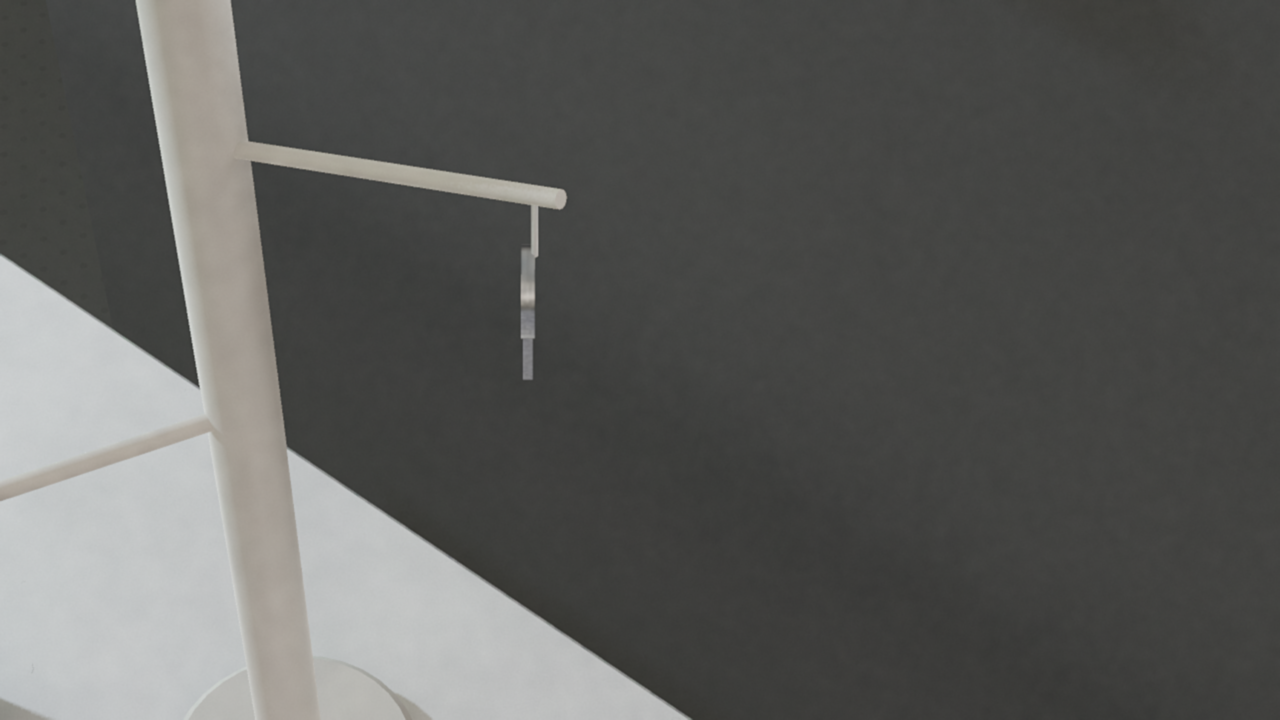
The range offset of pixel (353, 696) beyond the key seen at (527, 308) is 37.0 cm.
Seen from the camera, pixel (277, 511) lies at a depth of 91.3 cm.
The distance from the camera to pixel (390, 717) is 109.0 cm.
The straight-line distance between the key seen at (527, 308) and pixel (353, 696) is 41.1 cm.
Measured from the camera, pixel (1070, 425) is 101.4 cm away.
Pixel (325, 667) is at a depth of 110.3 cm.
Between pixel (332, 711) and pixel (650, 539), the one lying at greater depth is pixel (650, 539).
